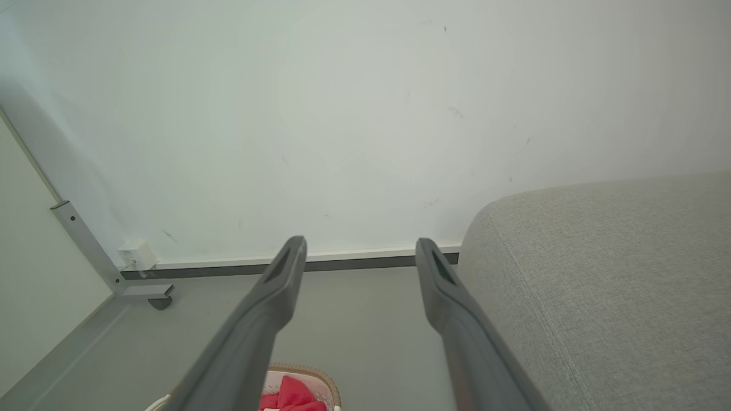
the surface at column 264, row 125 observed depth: 0.681 m
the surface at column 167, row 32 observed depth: 0.593 m
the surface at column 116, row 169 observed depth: 0.794 m
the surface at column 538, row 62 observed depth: 0.545 m
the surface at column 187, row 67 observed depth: 0.628 m
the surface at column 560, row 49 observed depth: 0.529 m
